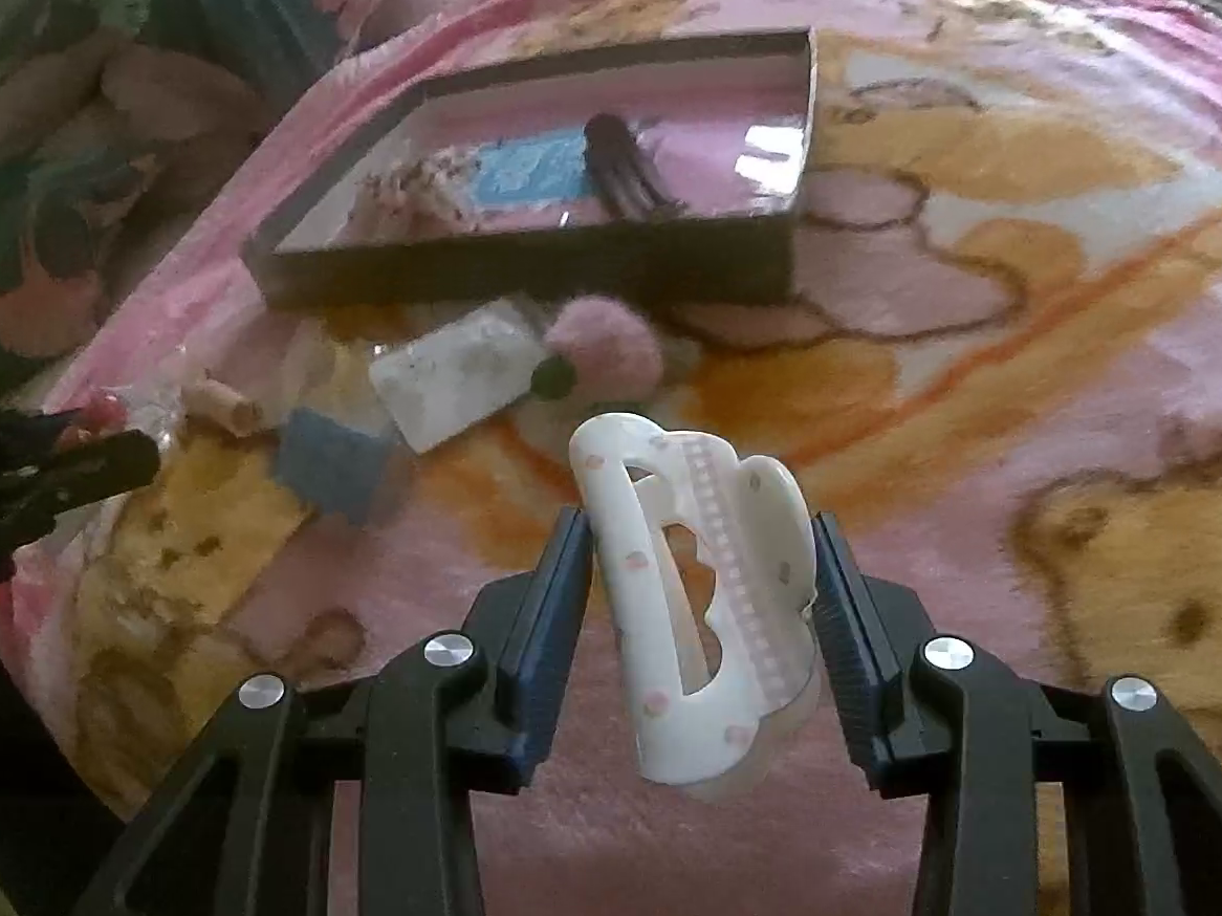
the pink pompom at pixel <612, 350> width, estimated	2.8 cm.
